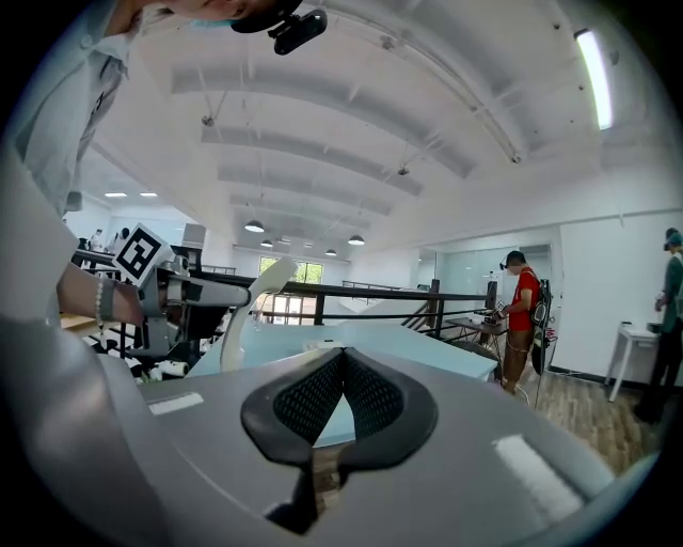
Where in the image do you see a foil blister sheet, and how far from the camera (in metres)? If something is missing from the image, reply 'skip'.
skip
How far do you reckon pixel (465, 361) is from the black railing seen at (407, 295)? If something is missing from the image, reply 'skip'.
0.86 m
